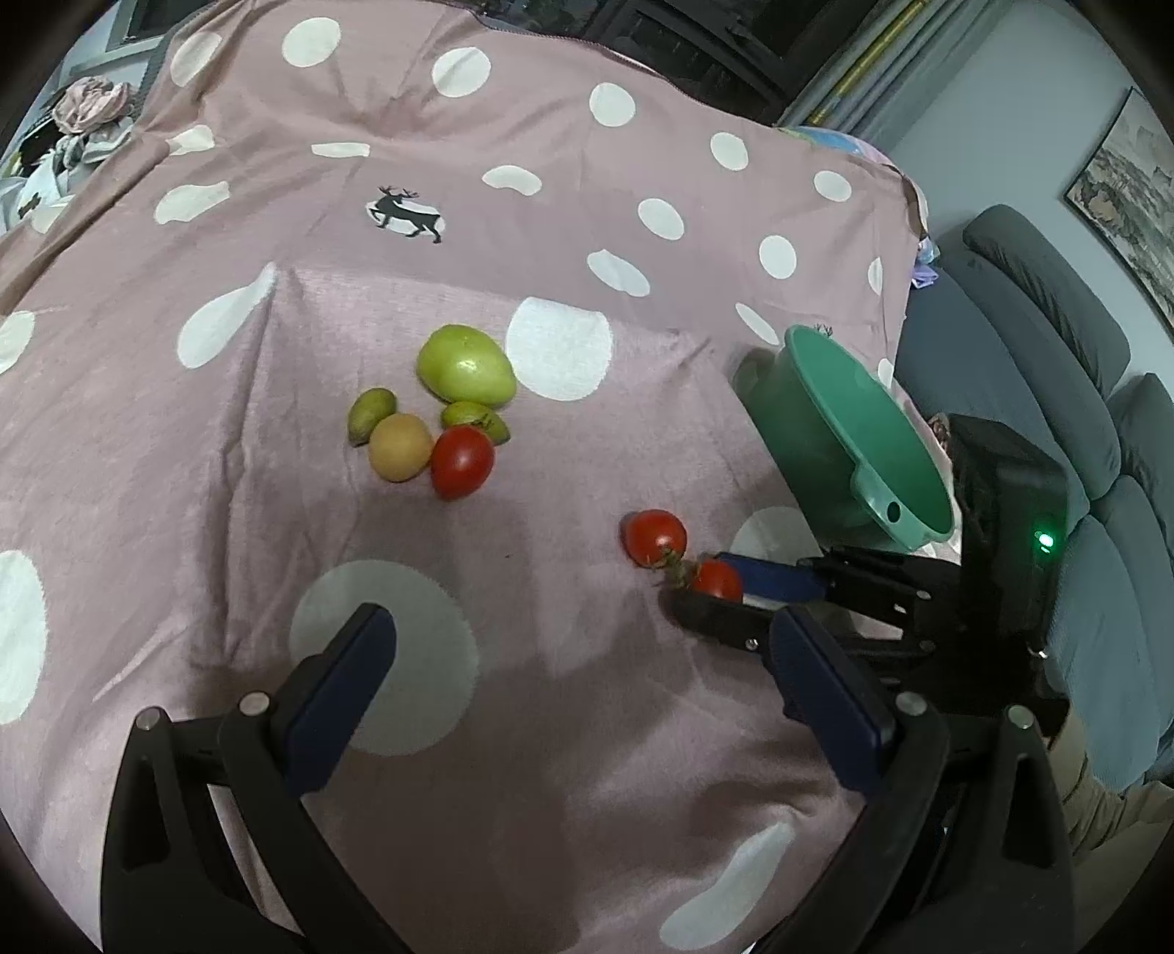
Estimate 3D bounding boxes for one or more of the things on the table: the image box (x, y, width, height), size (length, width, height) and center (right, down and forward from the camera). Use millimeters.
yellow round fruit: [368, 413, 66, 69]; [25, 22, 19]; [-75, -9, 170] mm
green round fruit: [417, 324, 100, 83]; [46, 28, 30]; [-57, -48, 203] mm

